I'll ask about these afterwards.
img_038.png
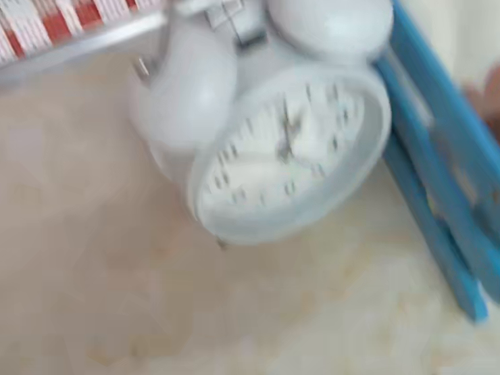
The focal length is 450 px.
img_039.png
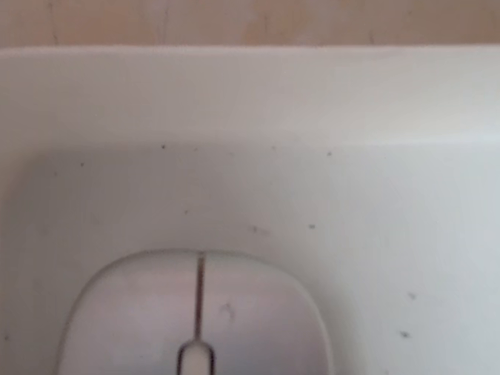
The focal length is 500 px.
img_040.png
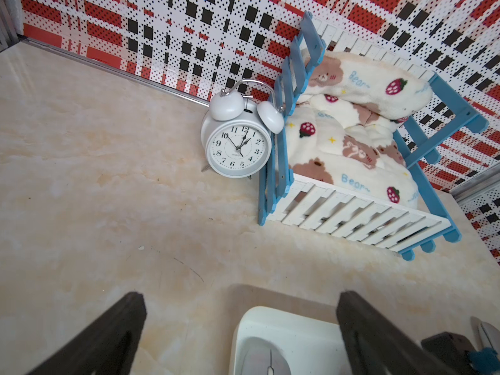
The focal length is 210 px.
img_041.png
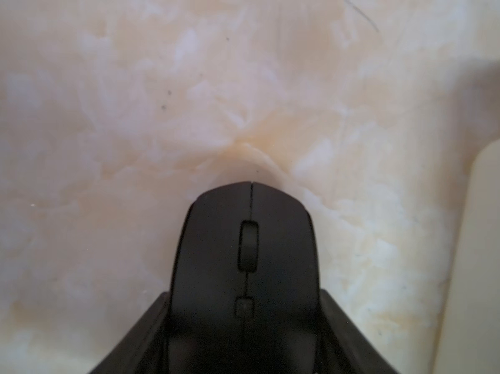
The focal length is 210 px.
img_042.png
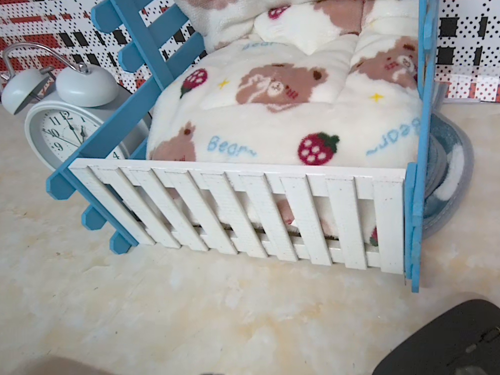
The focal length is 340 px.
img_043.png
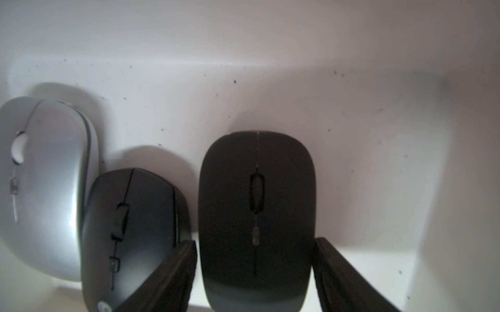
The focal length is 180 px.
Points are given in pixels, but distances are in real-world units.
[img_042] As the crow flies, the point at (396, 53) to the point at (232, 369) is 29.1 cm.
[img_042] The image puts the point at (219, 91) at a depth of 34.9 cm.
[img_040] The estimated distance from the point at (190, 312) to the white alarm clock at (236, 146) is 21.7 cm.
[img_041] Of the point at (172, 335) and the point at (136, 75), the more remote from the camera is the point at (136, 75).
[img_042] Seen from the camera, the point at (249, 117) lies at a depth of 30.8 cm.
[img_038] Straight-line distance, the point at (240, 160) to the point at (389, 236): 10.4 cm.
